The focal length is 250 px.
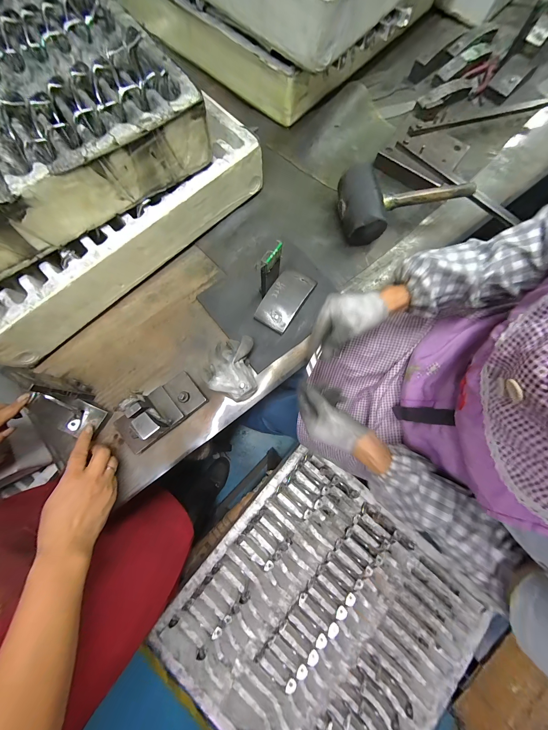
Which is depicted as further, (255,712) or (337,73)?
(255,712)

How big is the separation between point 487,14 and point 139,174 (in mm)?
1014

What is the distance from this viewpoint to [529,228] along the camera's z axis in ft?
0.991

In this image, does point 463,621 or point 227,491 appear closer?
point 463,621

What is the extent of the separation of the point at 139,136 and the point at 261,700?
1.042 metres

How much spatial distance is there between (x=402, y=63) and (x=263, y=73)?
1.297ft

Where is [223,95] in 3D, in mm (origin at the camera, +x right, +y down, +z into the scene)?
(-116, -620, 569)

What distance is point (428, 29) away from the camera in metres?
0.637

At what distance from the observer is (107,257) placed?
365mm

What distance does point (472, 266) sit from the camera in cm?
31.2

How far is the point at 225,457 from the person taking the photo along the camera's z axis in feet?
3.684

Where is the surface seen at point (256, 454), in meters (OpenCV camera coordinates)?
(-0.081, 0.416, 1.143)

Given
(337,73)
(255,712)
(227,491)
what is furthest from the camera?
(227,491)

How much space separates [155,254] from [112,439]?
31.3cm

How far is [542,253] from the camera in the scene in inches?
11.66

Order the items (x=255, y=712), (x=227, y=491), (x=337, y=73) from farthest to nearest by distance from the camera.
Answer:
(x=227, y=491) → (x=255, y=712) → (x=337, y=73)

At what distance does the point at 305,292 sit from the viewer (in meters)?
0.419

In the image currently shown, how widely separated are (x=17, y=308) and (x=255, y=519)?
1.923 ft

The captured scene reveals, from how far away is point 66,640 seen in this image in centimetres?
25.1

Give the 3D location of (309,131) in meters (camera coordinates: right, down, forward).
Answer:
(0.075, -0.496, 0.525)

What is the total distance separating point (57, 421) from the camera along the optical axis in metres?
0.369

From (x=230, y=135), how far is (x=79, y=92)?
216 mm
